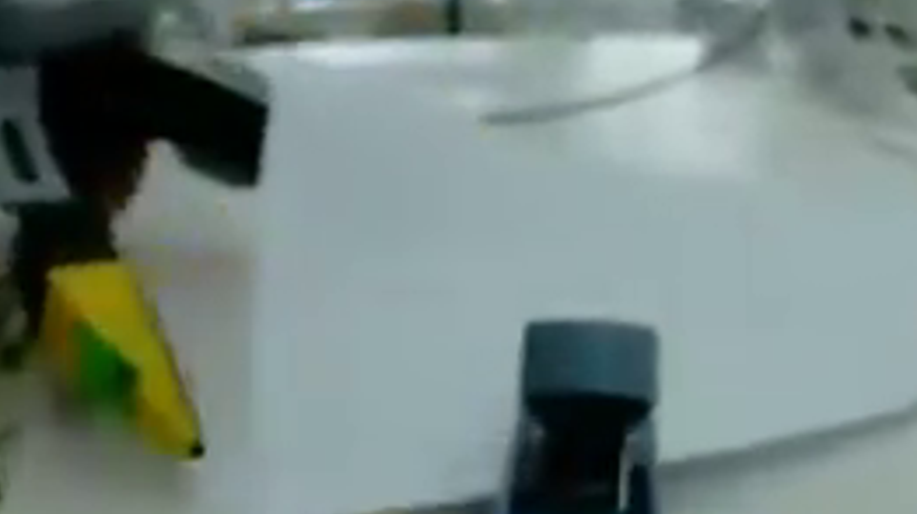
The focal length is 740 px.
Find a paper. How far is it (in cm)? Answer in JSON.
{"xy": [803, 312], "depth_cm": 23.7}
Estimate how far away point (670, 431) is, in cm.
17.4
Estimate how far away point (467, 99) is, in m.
0.605
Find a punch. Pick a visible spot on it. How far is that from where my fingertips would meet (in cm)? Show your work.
Where the fingertips would meet: at (628, 500), depth ≈ 12.8 cm
Punch: at (582, 452), depth ≈ 12.5 cm
Forward = object depth - fingertip depth = 12.5 - 12.8 = -0.3 cm
Right of the fingertips ≈ -0.9 cm
Down from the fingertips ≈ -1.1 cm
Total distance = sqrt(forward^2 + right^2 + down^2) = sqrt((-0.3)^2 + (-0.9)^2 + (-1.1)^2) = 1.5 cm
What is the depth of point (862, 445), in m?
0.166
